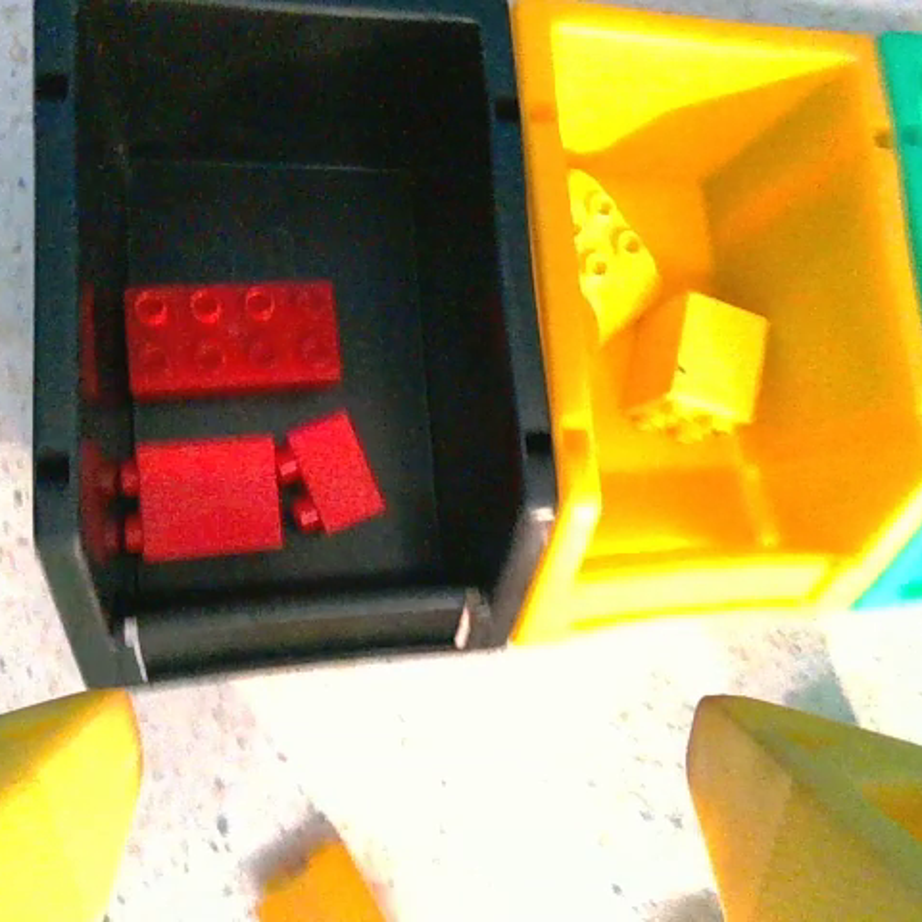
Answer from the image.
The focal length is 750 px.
[request] Splitting the photo down the middle, which half would be wrong to throw away if the small yellow brick @ (698, 350) is needed, left or right?
[reply] right
[request] Is the pixel column number of the small yellow brick @ (698, 350) higher than that of the image's centre column?
[reply] yes
[request] Which half, bottom or top, does the red lego @ (202, 340) occupy after the frame is given a three-quarter turn clockwise?
[reply] bottom
